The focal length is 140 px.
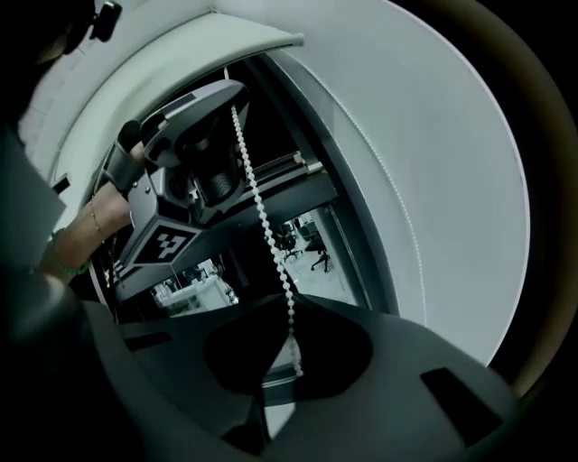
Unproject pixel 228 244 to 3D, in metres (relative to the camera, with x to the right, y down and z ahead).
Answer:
(-0.142, 0.036, 0.293)

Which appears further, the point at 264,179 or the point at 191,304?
the point at 191,304

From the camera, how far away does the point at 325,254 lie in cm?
229.9

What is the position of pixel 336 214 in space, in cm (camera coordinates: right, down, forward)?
(12.7, -3.9, 36.8)

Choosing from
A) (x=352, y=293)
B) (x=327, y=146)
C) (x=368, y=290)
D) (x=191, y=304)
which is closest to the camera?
(x=327, y=146)

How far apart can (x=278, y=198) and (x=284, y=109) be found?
0.747 feet

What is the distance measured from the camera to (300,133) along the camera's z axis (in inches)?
10.96

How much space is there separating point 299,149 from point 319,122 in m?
0.077

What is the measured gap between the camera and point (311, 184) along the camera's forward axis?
0.979ft

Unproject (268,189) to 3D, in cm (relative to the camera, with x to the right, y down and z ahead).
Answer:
(-4.8, -8.4, 29.2)

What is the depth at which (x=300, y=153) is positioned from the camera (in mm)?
284

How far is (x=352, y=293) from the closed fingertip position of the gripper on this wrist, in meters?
0.526

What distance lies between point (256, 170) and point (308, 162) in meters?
0.116

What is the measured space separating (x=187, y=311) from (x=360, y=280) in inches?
78.25

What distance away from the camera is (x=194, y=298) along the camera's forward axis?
4.260 ft

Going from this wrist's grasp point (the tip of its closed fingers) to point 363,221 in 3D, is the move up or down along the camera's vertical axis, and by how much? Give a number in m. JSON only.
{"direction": "up", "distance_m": 0.067}

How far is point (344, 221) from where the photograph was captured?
34.5 cm

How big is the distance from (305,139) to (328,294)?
1744mm

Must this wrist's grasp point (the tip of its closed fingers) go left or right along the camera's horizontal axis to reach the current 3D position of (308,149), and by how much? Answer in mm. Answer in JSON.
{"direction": "right", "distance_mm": 47}

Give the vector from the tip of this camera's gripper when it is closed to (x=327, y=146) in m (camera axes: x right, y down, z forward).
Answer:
(0.086, -0.228, 0.155)

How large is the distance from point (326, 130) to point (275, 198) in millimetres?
187

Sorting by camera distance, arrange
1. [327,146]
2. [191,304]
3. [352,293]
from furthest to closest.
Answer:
[191,304]
[352,293]
[327,146]

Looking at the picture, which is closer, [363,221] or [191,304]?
[363,221]

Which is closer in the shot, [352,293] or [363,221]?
[363,221]

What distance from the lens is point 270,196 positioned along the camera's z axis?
0.293 meters

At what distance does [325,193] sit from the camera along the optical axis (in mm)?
302

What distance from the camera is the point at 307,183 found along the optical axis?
298 mm
